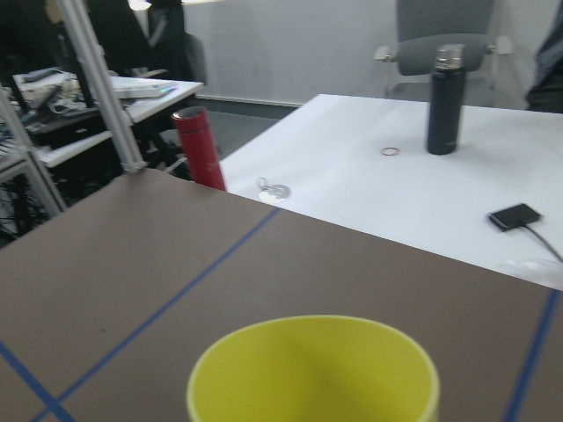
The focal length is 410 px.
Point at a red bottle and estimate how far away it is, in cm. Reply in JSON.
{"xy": [201, 149], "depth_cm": 73.6}
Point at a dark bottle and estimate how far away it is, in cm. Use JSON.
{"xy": [444, 100], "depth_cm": 84.2}
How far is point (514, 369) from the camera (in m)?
0.394
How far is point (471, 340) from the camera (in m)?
0.426
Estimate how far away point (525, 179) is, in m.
0.782
